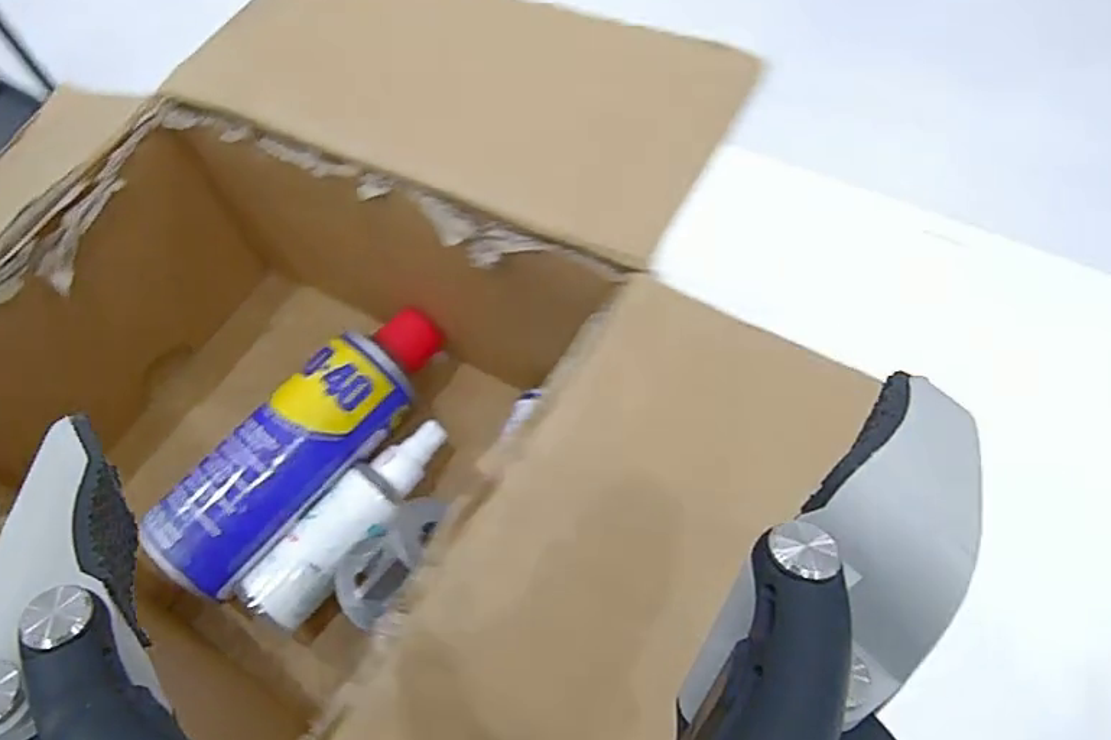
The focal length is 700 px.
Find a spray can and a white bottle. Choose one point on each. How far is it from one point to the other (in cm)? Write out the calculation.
Spray can: at (340, 406), depth: about 39.5 cm
White bottle: at (289, 581), depth: about 37.5 cm
Difference in the image plane: about 9.5 cm
Depth difference = 39.5 - 37.5 = 2.0 cm
Straight-line distance = sqrt(difference in the image plane^2 + depth difference^2) = sqrt(9.5^2 + 2.0^2) = 9.7 cm
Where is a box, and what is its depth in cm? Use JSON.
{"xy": [366, 148], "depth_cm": 32.6}
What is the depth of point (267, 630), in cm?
39.1
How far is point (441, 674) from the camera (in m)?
0.211
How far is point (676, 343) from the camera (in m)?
0.247
